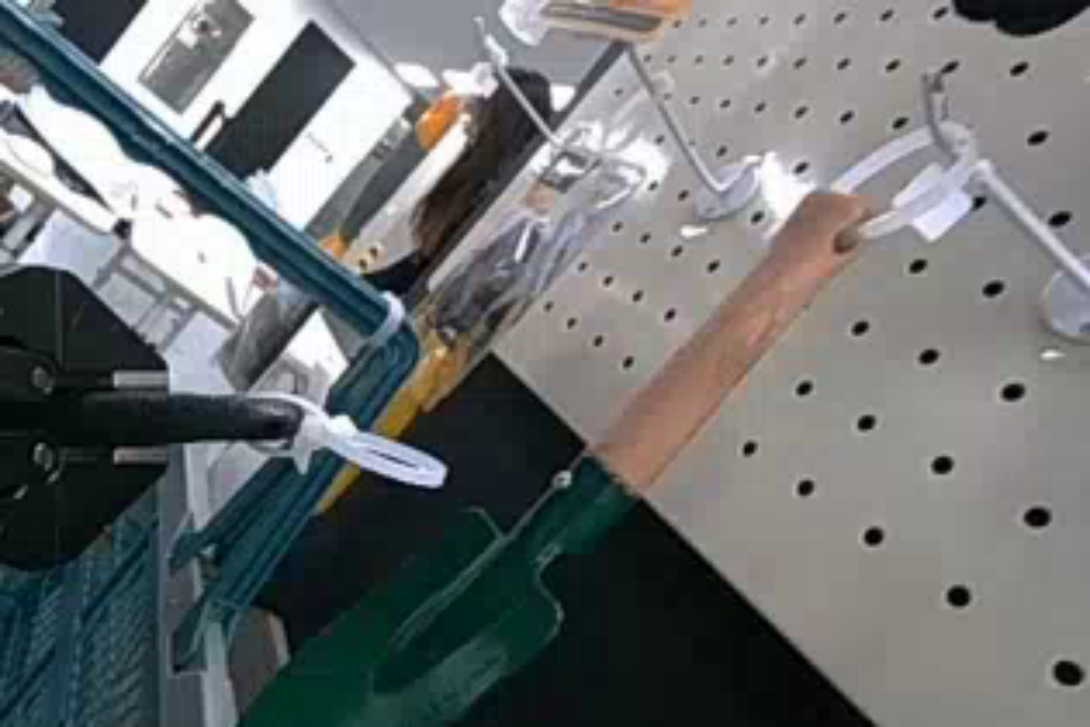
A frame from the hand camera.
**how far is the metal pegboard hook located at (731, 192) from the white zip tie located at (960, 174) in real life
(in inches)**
7.5

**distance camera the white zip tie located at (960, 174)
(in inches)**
7.1

